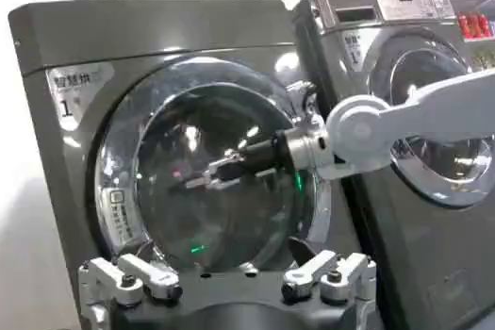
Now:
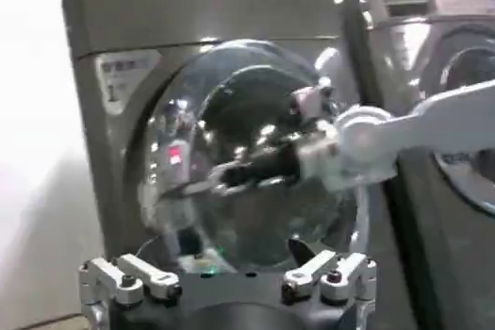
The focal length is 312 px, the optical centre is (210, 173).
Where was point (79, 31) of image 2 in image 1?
[29, 46]
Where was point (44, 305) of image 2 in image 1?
[14, 326]
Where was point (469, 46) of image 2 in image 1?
[412, 48]
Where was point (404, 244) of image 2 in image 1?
[365, 238]
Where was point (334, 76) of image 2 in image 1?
[291, 80]
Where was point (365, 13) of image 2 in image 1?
[317, 19]
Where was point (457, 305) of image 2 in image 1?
[415, 292]
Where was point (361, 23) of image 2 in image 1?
[314, 28]
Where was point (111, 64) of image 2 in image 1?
[64, 78]
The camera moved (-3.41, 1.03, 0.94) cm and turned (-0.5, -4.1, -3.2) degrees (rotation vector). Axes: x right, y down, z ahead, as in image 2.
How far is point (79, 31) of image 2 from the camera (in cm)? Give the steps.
In image 1: (29, 46)
Lens distortion: small
With the camera's turn undone = (29, 46) rotated by (0.5, 4.1, 3.2) degrees = (64, 39)
Shift in x = 64 - 79 = -15 px
Pixels from centre = 64 - 210 = -146 px
Depth = (focal length * move right - pixels from centre * move ahead) / shift = (312 * (-3.41) - (-146) * 0.94) / (-15) = (-1063.92 - (-137.24)) / (-15) = -926.68 / (-15) = 61.8 cm
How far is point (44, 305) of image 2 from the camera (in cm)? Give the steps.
In image 1: (14, 326)
Lens distortion: small
With the camera's turn undone = (14, 326) rotated by (0.5, 4.1, 3.2) degrees = (37, 306)
Shift in x = 37 - 44 = -7 px, too small to triangulate
Depth by eye ≈ 121.2 cm
